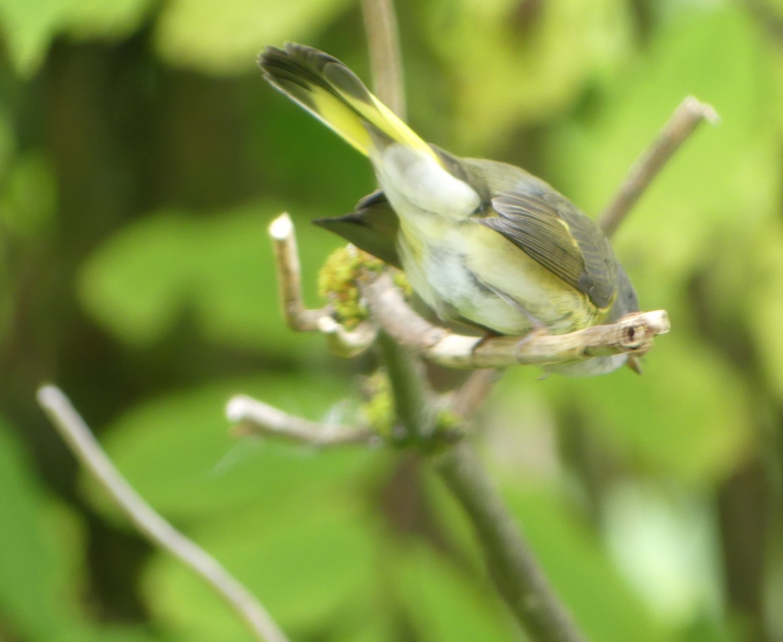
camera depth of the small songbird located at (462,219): 31 centimetres.
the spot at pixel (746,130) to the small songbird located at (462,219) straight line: 11 centimetres.
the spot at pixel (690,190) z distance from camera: 38 centimetres.
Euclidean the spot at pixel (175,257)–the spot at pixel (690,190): 15 centimetres.
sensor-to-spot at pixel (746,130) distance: 38 centimetres.
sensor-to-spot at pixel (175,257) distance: 40 centimetres.
